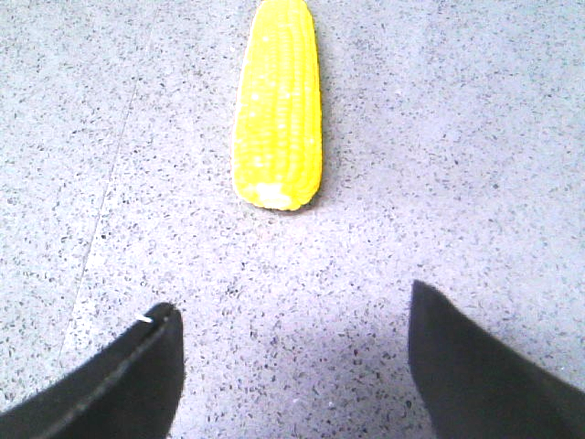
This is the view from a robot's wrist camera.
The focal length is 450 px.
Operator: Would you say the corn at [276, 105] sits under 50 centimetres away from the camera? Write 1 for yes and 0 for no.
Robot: 1
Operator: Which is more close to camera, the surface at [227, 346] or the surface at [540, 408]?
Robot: The closer one is the surface at [540, 408].
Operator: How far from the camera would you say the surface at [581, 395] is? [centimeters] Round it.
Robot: Roughly 7 centimetres from the viewpoint.
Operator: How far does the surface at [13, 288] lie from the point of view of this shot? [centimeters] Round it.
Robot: 25 centimetres.
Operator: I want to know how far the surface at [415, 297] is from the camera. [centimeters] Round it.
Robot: That's 11 centimetres.
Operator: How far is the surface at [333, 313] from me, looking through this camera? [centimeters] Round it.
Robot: It's about 24 centimetres away.
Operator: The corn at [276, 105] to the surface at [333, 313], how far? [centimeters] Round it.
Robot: About 12 centimetres apart.
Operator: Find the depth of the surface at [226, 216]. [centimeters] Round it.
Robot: Maybe 27 centimetres.
